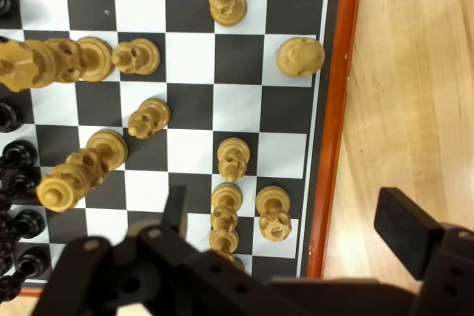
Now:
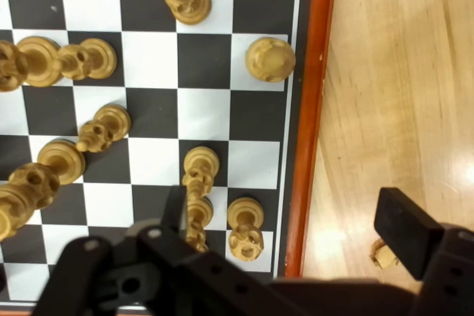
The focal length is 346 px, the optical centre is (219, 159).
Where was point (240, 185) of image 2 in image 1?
[268, 174]
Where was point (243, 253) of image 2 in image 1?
[272, 234]
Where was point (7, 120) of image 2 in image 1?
[60, 111]
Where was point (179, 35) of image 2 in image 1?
[217, 35]
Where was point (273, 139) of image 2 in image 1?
[300, 131]
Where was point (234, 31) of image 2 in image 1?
[266, 32]
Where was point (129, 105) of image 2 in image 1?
[169, 99]
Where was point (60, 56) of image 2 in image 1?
[117, 52]
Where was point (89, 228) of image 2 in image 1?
[128, 212]
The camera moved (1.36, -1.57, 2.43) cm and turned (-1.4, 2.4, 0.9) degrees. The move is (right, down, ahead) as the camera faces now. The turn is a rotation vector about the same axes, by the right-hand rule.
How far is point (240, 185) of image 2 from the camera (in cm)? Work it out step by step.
Same point in image 1: (268, 174)
Lens distortion: small
Without the rotation = (268, 174) rotated by (1.4, -2.4, -0.9) degrees = (253, 165)
Shift in y = 165 - 185 = -20 px
Pixels from centre = 165 - 159 = 6 px
Depth = (focal length × move down - pixels from centre × move ahead) / shift = (346 × (-1.57) - 6 × 2.43) / (-20) = (-543.22 - 14.58) / (-20) = -557.8 / (-20) = 27.9 cm
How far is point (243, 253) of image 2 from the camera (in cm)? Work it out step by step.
Same point in image 1: (272, 234)
Lens distortion: small
Without the rotation = (272, 234) rotated by (1.4, -2.4, -0.9) degrees = (258, 224)
Shift in y = 224 - 253 = -29 px
Pixels from centre = 224 - 159 = 65 px
Depth = (focal length × move down - pixels from centre × move ahead) / shift = (346 × (-1.57) - 65 × 2.43) / (-29) = (-543.22 - 157.95) / (-29) = -701.17 / (-29) = 24.2 cm
